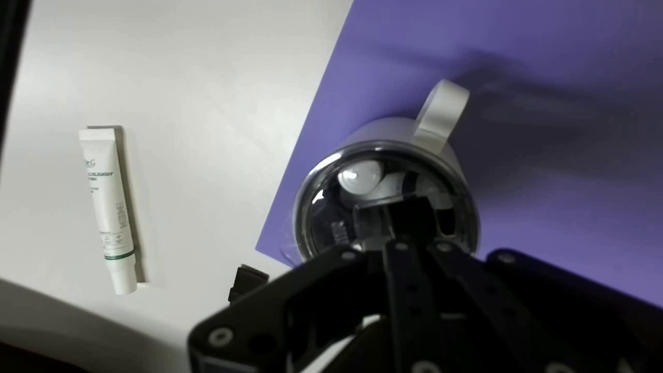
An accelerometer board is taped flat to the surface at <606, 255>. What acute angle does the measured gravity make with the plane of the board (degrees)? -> 90
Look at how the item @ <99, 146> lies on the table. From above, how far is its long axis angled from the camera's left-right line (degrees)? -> 85
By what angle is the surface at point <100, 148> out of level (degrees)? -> 19
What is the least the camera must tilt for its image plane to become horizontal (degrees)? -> 21
